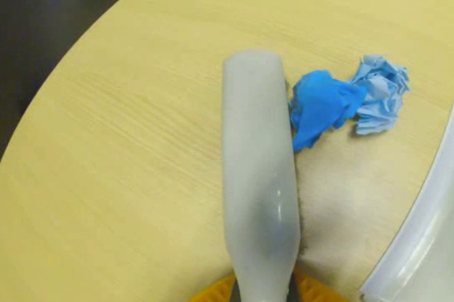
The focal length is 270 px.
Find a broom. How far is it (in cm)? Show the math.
Pixel: (261, 186)
Opposite edges: (227, 250), (298, 247)
Apparent size = √((298 - 227)² + (250 - 247)²) = 71 px
Real size ≈ 3.2 cm
Depth = focal length · real size / apparent size = 270 · 3.2 / 71 = 12.2 cm
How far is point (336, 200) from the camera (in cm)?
16.5
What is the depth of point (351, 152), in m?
0.171
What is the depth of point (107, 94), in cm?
19.4
